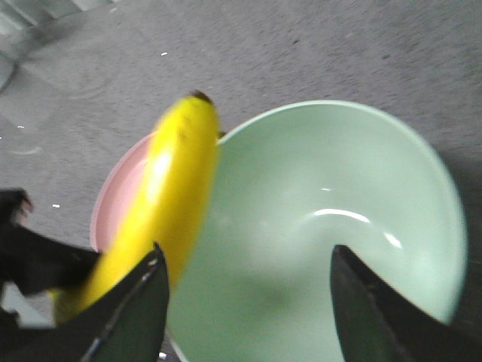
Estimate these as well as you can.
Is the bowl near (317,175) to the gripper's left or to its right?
right
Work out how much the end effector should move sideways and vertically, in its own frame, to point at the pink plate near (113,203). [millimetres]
166 millimetres left, then 136 millimetres down
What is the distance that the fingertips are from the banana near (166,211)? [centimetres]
8 centimetres
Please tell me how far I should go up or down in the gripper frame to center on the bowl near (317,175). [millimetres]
34 millimetres down
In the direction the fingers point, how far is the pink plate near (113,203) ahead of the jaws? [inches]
14 inches
